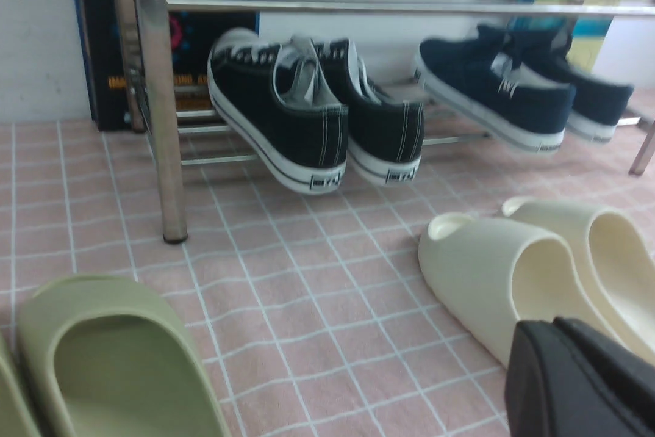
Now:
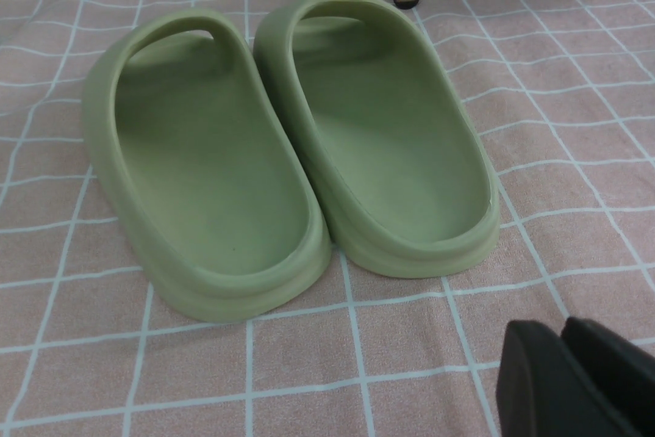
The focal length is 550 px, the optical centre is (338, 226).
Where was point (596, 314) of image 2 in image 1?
out of view
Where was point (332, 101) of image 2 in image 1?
[97, 386]
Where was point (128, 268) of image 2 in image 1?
out of view
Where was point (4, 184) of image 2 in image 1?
out of view
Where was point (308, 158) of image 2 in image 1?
out of view
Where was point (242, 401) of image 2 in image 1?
out of view
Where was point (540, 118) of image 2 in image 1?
[286, 371]
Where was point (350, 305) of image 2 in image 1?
out of view
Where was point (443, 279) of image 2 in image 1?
out of view
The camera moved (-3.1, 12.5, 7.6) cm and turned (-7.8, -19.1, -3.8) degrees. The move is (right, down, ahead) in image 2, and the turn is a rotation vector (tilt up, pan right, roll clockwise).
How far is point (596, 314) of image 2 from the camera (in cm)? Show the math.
In image 1: out of view, so can't triangulate
Estimated depth: about 24.9 cm
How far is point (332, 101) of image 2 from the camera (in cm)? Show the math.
In image 1: (97, 386)
Lens distortion: small
Without the rotation = (97, 386) rotated by (7.8, 19.1, 3.8) degrees = (291, 289)
Shift in y = 289 - 101 = 188 px
Pixels from centre = 289 - 226 = 63 px
Depth = (focal length * move down - pixels from centre * move ahead) / shift = (550 * 12.5 - 63 * 7.6) / 188 = (6875 - 478.8) / 188 = 6396.2 / 188 = 34.0 cm
